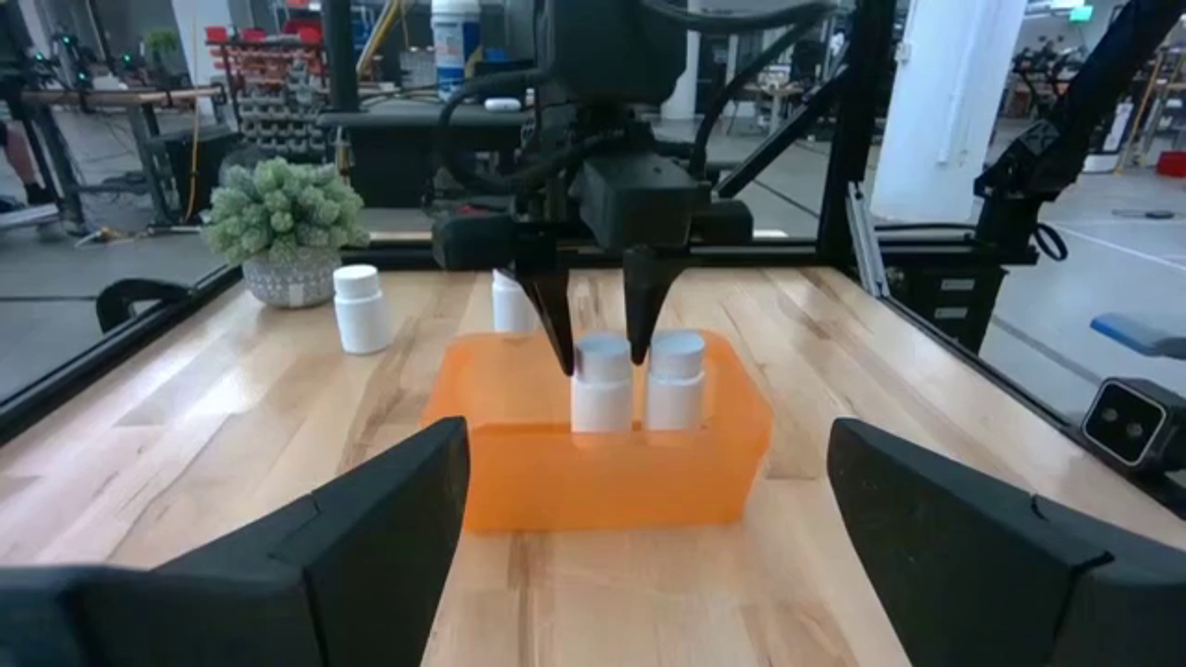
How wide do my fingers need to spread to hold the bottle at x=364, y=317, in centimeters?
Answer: Approximately 4.3 centimetres.
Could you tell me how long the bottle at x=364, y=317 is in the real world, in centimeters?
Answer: Maybe 8.2 centimetres.
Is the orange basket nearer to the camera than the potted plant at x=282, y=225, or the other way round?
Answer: The orange basket is closest.
